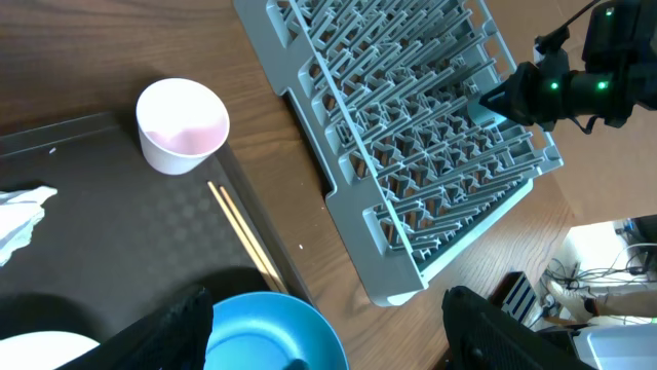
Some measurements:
Forward gap along the approach axis between gripper tips and the black tray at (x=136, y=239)? Measure in centimetres. Answer: 19.4
What lateral offset separates the black tray from the gripper's fingertips? Measure in centimetres. Count right as positive. Answer: -18.9
